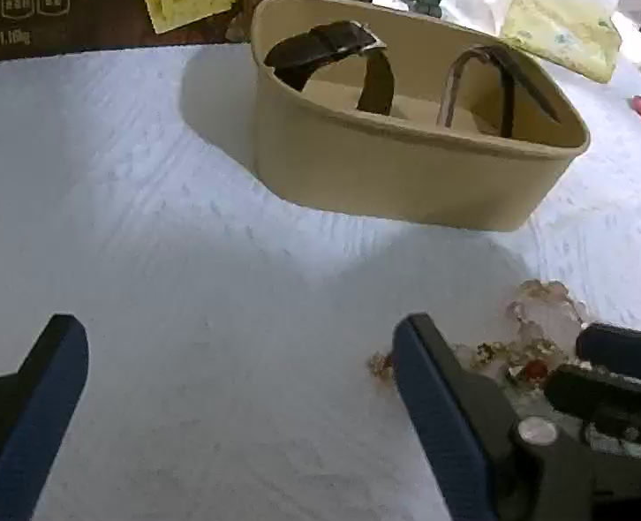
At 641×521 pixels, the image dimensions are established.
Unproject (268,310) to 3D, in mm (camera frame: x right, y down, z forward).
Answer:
(-18, 18, 196)

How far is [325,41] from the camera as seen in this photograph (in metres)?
0.205

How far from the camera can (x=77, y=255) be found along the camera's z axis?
0.186 meters

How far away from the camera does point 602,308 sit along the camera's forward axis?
0.790 ft

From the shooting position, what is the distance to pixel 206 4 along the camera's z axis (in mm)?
291

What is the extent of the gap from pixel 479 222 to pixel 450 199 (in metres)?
0.025

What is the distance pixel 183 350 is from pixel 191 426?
0.091ft

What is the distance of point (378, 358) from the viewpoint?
7.56 inches

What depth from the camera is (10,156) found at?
207mm

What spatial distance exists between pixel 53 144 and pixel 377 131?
14.4 centimetres

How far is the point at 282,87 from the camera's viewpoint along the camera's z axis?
0.194 m

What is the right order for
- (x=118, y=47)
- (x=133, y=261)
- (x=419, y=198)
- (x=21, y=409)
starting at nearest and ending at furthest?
(x=21, y=409)
(x=133, y=261)
(x=419, y=198)
(x=118, y=47)

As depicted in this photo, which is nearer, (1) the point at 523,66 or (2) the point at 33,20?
(2) the point at 33,20

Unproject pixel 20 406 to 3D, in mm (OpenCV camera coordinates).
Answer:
(-48, 26, 78)

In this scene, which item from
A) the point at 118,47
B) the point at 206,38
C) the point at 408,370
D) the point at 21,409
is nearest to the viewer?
the point at 21,409

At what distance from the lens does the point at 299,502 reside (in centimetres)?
15.2

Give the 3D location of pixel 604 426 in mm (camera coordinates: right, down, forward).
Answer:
(92, 55, 152)

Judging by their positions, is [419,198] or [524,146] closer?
[524,146]

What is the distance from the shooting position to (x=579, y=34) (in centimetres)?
41.9

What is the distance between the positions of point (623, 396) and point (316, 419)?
0.100 meters

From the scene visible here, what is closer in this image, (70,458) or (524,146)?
(70,458)

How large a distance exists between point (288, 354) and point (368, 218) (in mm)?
82

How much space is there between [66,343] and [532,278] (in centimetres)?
20.7
